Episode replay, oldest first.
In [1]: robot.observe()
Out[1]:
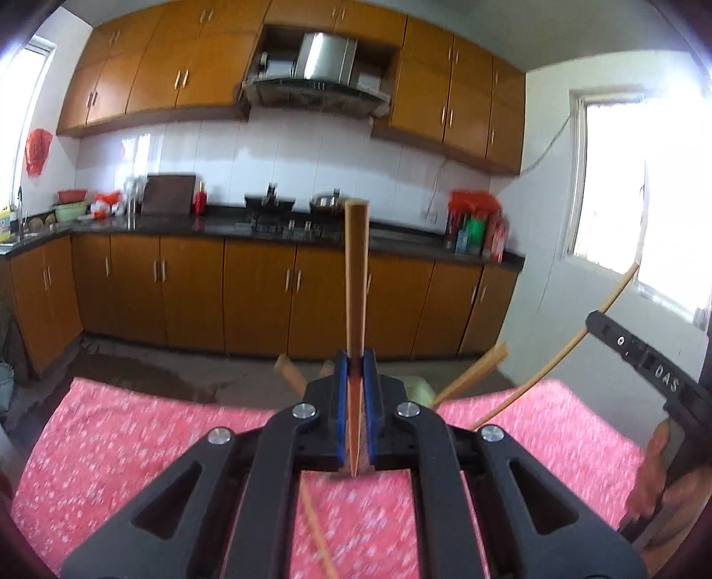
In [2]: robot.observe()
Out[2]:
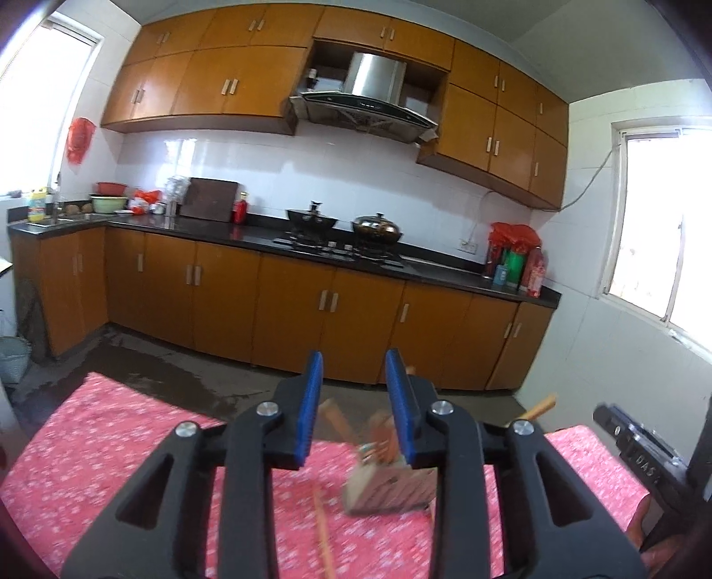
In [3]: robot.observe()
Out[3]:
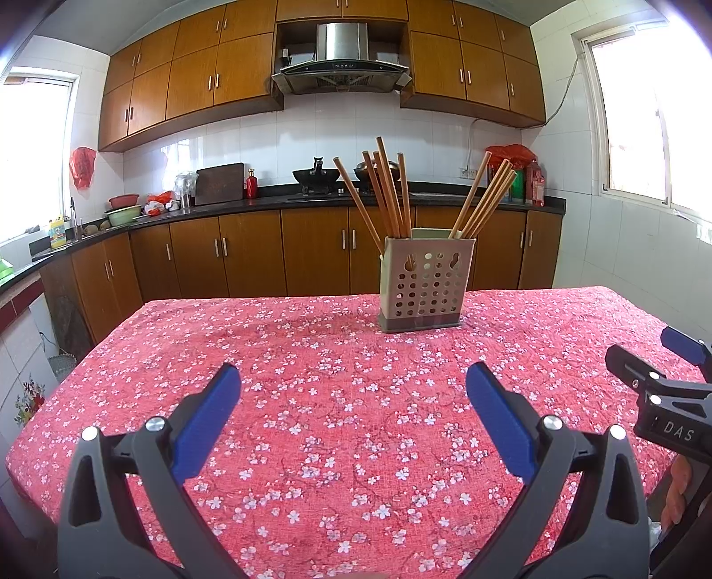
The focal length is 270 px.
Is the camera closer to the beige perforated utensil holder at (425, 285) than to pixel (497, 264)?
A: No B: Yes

B: Yes

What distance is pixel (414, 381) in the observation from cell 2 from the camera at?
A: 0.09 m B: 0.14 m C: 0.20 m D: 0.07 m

A: 0.09 m

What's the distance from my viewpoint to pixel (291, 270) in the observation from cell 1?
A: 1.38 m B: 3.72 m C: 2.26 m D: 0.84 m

A: 1.38 m

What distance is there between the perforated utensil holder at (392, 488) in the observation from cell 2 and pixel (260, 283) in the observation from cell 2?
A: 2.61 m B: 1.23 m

B: 1.23 m

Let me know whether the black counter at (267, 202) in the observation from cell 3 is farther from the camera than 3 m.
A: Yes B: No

B: No

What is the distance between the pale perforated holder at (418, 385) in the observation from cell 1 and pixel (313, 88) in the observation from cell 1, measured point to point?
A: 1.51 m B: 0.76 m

A: 1.51 m

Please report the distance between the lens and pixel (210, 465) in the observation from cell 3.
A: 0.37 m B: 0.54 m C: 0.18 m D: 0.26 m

C: 0.18 m

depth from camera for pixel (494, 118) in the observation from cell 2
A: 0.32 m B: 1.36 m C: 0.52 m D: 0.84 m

B: 1.36 m

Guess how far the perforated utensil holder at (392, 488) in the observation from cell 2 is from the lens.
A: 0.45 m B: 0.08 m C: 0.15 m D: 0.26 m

D: 0.26 m

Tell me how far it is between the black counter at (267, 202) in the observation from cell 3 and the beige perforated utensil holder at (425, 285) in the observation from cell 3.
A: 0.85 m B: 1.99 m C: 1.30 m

C: 1.30 m

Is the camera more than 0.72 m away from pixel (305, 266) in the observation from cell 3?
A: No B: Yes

B: Yes

